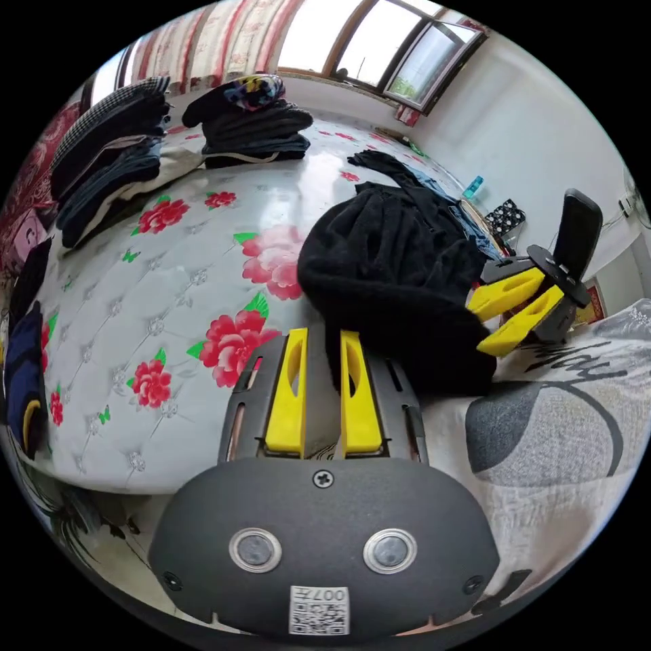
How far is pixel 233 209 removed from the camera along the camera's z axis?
15.31 inches

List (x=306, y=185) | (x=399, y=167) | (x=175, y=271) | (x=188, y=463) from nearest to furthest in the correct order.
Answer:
1. (x=188, y=463)
2. (x=175, y=271)
3. (x=306, y=185)
4. (x=399, y=167)

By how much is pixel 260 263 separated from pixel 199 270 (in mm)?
127

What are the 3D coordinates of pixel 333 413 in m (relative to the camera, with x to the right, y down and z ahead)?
(0.007, 0.137, 0.299)

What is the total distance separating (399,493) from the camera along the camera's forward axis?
0.138ft

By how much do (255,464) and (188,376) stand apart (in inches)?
11.28

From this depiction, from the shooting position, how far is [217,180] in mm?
419

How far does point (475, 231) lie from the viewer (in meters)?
0.669

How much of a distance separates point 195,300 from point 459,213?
1.060m

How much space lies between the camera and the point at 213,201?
38.3 cm

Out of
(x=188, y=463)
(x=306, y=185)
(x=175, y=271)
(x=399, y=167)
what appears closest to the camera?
(x=188, y=463)

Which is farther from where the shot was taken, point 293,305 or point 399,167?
point 399,167

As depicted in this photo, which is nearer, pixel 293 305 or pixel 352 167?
pixel 293 305

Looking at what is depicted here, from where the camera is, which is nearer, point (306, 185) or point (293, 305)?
point (293, 305)

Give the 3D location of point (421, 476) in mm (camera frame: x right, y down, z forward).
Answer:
(30, 46, 46)

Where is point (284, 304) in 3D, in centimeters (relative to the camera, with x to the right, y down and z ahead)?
(-8.1, -4.8, 34.1)

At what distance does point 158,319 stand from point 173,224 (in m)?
0.260

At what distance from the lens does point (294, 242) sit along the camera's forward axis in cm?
39.7

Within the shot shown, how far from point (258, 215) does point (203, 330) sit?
31.0cm

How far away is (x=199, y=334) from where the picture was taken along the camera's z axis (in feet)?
0.911

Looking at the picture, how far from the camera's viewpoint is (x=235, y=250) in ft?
1.146

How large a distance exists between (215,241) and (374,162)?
872 millimetres

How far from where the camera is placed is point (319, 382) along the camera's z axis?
31.0 cm
